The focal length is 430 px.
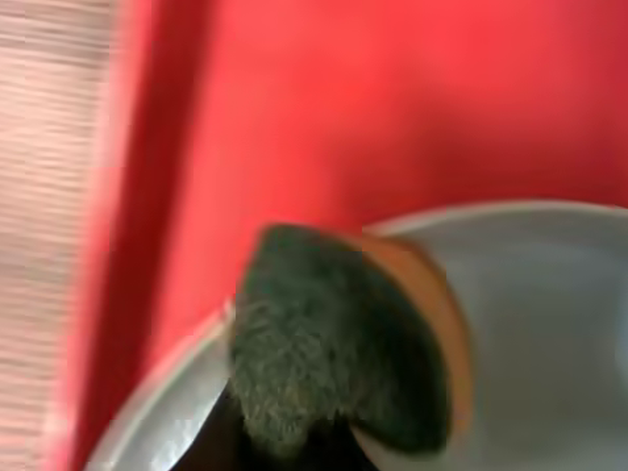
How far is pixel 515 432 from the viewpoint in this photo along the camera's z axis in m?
0.104

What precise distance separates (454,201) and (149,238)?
0.221ft

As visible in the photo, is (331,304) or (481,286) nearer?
(331,304)

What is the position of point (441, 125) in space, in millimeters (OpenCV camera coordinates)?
(27, -23, 94)

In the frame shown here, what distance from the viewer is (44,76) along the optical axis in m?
0.090

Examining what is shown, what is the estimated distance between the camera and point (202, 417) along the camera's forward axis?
95 mm

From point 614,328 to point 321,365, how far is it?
7.3 cm

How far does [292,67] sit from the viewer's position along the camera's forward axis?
0.300 feet

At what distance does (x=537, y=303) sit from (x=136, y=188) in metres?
0.092

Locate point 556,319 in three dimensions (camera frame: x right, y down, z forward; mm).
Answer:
(54, 19, 100)

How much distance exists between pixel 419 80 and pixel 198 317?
0.071 meters

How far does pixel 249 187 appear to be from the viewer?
0.303 feet

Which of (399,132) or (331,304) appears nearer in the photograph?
(331,304)

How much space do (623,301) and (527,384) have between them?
28 millimetres

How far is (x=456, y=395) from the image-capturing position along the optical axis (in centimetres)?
9.9

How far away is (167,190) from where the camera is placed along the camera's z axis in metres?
0.091

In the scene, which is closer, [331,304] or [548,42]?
[331,304]

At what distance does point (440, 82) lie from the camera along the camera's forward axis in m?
0.093

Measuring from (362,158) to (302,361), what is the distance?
0.045m

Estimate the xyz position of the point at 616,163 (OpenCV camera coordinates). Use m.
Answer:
(0.066, -0.016, 0.099)

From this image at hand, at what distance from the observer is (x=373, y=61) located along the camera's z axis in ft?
0.303
